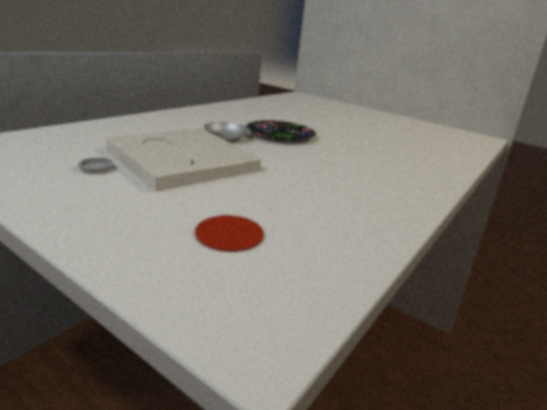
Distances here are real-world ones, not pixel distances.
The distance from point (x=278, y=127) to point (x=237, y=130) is 0.13 m.
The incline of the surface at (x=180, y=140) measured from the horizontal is 0°.
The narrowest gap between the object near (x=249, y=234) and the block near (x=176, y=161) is 0.11 m.
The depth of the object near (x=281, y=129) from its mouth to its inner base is 0.01 m.
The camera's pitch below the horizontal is 26°.
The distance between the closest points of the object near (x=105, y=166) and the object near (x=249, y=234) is 0.22 m.
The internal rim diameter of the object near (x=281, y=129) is 0.16 m.
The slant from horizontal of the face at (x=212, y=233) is 0°.
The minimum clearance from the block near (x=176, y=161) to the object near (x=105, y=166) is 0.02 m.
